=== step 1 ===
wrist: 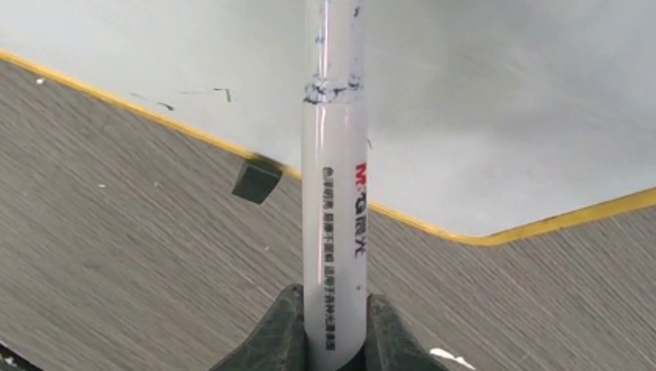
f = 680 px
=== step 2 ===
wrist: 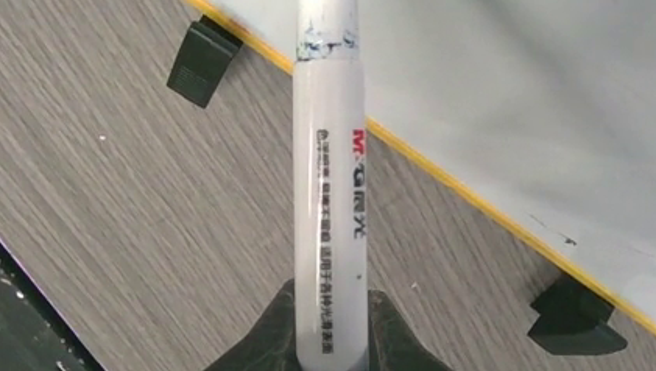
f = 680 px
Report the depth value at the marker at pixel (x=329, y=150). 9.1 centimeters
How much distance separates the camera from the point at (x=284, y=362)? 9.8 centimeters
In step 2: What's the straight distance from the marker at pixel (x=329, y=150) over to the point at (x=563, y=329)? 14.5 centimeters
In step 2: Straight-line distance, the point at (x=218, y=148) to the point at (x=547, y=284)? 12.1 centimeters
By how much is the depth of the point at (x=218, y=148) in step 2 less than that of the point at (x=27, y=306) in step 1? 10.1 centimeters
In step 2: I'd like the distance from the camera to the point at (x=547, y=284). 22.9 centimeters
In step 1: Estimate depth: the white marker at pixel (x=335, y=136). 9.9 centimeters
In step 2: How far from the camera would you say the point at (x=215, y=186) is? 22.7 centimeters
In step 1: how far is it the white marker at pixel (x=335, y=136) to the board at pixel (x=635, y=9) 5.3 centimeters
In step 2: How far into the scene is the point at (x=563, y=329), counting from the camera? 20.7 centimeters
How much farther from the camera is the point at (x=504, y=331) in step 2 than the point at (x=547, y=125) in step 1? 8.7 centimeters
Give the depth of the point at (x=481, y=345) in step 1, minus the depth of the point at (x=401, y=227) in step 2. 10.6 centimeters
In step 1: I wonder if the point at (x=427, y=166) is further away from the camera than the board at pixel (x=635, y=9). Yes
